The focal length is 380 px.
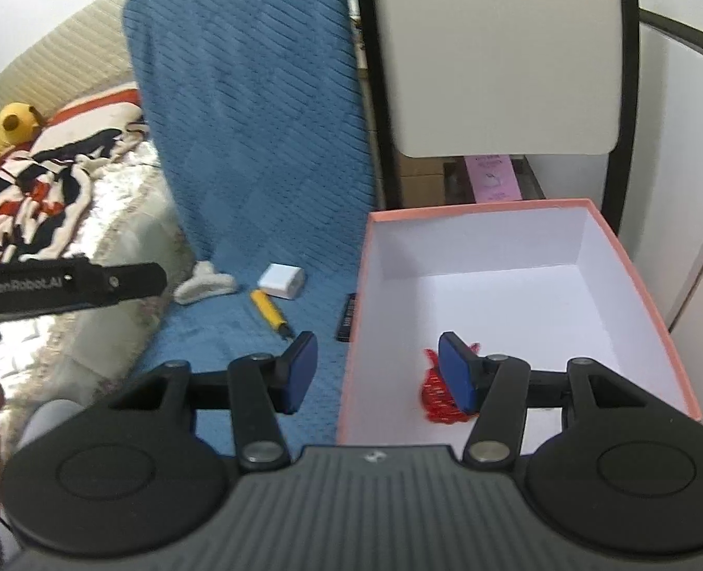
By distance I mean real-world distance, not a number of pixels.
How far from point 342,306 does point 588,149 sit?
1.313ft

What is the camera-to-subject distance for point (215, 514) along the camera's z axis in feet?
0.147

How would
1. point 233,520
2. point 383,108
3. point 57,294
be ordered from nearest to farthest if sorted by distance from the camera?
point 233,520
point 57,294
point 383,108

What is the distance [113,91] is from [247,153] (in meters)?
0.935

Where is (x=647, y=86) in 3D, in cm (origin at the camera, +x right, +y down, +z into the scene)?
(42.5, -27.7, 37.5)

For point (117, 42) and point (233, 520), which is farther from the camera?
point (117, 42)

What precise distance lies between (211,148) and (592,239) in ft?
1.819

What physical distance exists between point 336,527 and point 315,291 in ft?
1.785

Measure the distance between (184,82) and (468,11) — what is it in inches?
15.48

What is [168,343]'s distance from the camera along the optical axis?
55.0 centimetres

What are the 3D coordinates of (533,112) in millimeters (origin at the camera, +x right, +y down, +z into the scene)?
(214, -203, 386)

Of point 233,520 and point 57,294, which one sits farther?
point 57,294

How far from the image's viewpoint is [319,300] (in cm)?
57.0

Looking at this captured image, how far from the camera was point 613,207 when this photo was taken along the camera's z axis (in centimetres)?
43.6

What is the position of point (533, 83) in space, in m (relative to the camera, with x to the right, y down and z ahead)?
(0.208, -0.231, 0.363)

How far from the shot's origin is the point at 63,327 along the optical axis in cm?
41.9

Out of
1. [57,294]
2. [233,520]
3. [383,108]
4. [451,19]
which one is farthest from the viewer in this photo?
[383,108]

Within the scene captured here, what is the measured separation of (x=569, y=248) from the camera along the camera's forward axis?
484 mm

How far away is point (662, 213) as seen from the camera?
0.400 metres

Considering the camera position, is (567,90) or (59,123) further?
(59,123)

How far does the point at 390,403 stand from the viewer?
41.9cm

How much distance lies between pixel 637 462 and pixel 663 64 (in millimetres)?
553

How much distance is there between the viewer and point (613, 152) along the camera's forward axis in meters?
0.394
